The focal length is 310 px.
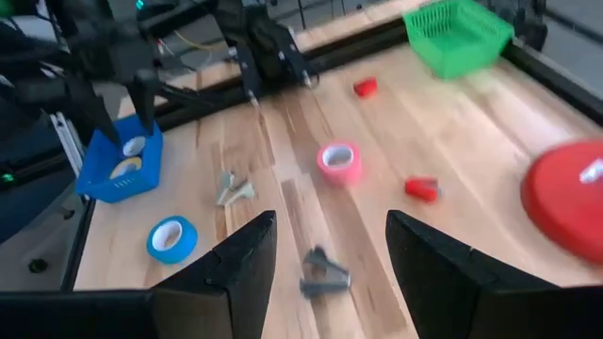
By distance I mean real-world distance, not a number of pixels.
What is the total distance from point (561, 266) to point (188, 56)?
275.6cm

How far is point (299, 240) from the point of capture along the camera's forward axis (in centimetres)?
38.7

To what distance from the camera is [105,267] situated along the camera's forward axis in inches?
16.99

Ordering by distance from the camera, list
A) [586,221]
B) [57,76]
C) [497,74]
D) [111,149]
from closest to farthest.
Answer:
[586,221], [57,76], [497,74], [111,149]

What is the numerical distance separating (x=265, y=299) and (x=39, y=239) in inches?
76.80

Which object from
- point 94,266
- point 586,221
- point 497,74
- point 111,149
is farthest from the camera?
point 111,149

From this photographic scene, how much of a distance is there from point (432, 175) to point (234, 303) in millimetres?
382

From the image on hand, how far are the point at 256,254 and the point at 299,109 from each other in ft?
1.599

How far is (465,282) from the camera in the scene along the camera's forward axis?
63 millimetres

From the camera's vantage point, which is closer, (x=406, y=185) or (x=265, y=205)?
(x=406, y=185)

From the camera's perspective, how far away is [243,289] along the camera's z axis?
0.067m

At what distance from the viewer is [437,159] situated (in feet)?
1.349

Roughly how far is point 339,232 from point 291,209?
0.076 metres

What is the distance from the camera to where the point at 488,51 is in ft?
1.535

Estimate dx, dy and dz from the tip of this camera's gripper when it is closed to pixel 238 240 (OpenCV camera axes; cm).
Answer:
(-2.9, 0.0, -2.8)

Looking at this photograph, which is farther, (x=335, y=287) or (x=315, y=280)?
(x=315, y=280)

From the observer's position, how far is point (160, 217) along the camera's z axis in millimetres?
466

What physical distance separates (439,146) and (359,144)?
112mm

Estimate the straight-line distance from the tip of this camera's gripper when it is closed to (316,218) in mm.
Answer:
295

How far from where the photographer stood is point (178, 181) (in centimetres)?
50.7

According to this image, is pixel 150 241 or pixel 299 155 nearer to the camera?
pixel 150 241

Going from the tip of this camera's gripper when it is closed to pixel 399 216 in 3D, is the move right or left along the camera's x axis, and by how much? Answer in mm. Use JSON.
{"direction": "right", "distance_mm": 19}

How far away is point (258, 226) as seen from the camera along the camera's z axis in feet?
0.299

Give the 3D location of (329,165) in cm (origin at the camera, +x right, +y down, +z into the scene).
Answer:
(3.3, -0.7, 44.6)

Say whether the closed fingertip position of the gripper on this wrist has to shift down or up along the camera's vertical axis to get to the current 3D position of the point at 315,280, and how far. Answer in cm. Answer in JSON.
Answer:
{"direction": "down", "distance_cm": 10.8}

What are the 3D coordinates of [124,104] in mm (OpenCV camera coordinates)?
(-420, -153, 699)

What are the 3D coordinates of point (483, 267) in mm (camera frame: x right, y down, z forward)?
(38, 21, 66)
